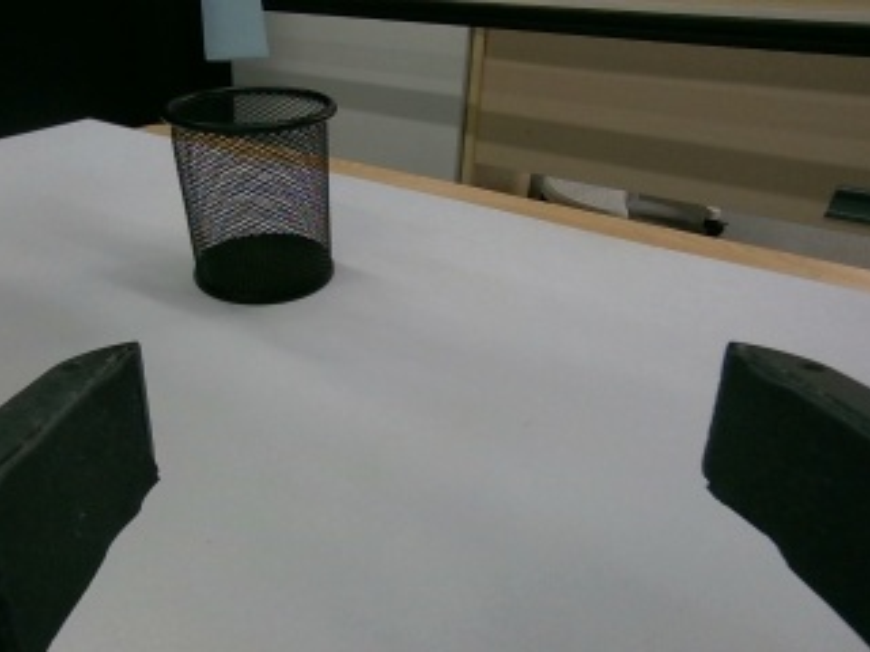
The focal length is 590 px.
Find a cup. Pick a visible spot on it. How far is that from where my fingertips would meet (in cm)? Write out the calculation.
Where the fingertips would meet: at (420, 359), depth ≈ 11.2 cm
Cup: at (254, 191), depth ≈ 29.4 cm
Forward = object depth - fingertip depth = 29.4 - 11.2 = 18.2 cm
Right of the fingertips ≈ -6.8 cm
Down from the fingertips ≈ -7.3 cm
Distance = √(forward² + right² + down²) = √(18.2² + (-6.8)² + (-7.3)²) = 20.8 cm
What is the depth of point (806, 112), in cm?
113.7
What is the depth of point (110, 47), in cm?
124.4
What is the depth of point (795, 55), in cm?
109.5
